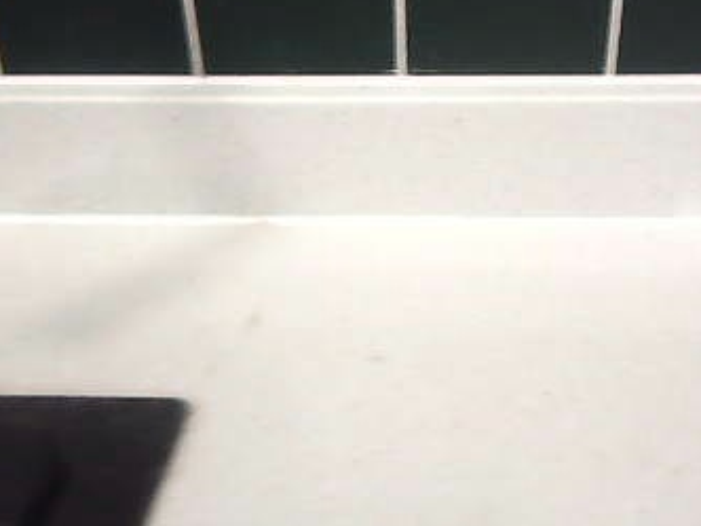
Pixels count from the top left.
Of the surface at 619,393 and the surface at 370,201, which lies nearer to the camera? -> the surface at 619,393
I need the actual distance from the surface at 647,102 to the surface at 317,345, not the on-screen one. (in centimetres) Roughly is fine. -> about 15 centimetres
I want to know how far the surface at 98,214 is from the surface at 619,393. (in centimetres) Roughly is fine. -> about 22 centimetres
